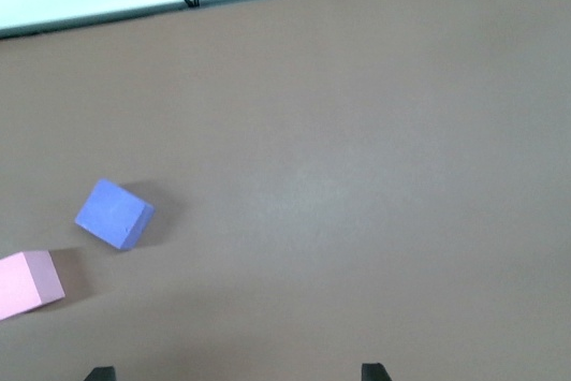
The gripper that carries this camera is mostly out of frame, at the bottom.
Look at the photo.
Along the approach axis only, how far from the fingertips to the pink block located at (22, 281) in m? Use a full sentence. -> Moving straight along its axis, the tool tip reaches the level of the pink block located at (22, 281) after 0.285 meters.
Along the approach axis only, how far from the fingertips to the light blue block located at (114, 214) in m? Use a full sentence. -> Moving straight along its axis, the tool tip reaches the level of the light blue block located at (114, 214) after 0.304 meters.
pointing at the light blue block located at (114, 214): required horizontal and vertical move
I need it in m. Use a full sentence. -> In the wrist camera view, aligning the jaws with the light blue block located at (114, 214) takes a move of 0.158 meters to the left and 0.030 meters up.
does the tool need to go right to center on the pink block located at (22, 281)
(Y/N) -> N
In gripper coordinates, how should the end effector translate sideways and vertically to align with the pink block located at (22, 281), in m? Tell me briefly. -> You'd move 0.256 meters to the left and 0.042 meters down.
